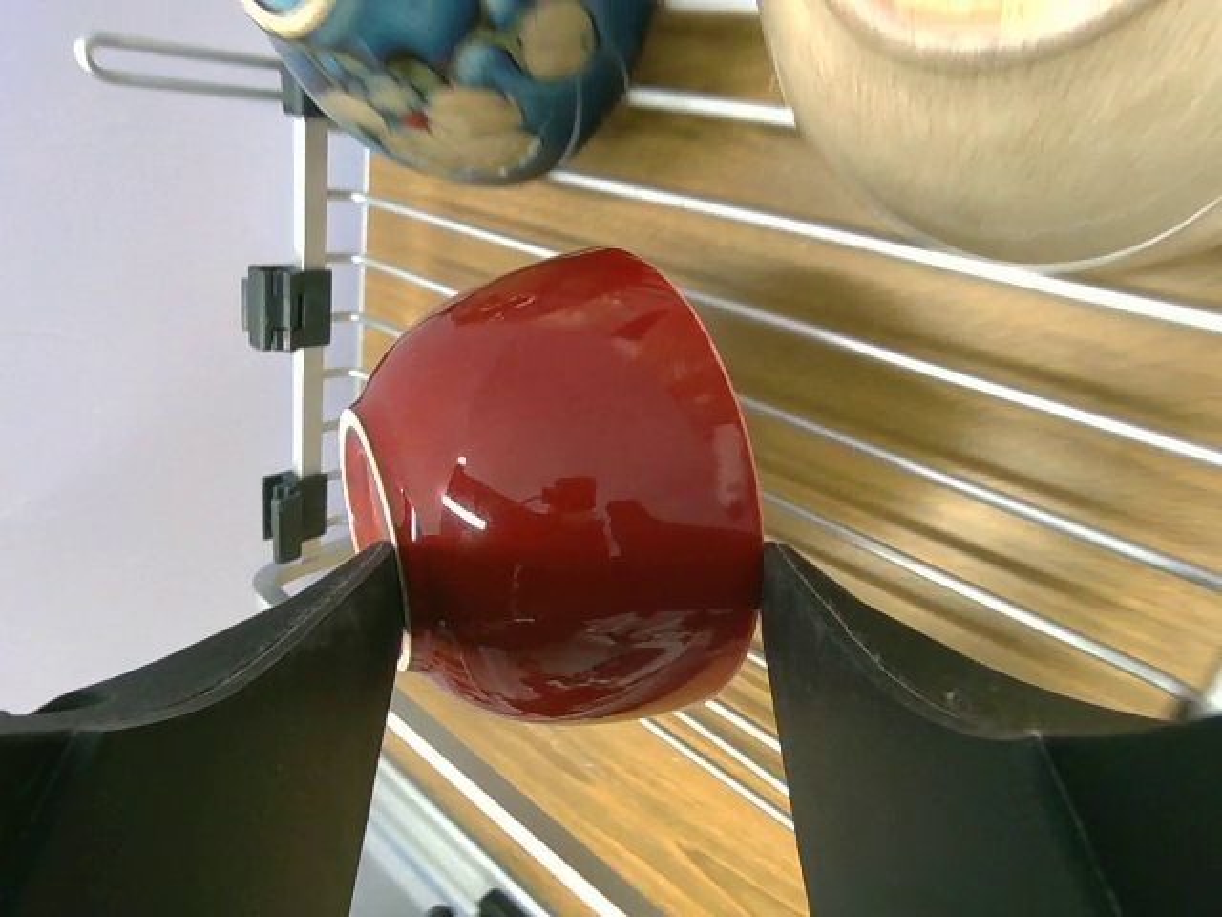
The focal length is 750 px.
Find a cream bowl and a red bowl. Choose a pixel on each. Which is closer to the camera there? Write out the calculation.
Cream bowl: pixel (995, 117), depth ≈ 10.2 cm
Red bowl: pixel (554, 507), depth ≈ 13.2 cm
Depths: 10.2 < 13.2
Closer: cream bowl
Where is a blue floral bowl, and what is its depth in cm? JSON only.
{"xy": [461, 77], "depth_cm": 18.1}
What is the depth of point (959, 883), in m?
0.07
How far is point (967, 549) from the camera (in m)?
0.22
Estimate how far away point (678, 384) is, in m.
0.14
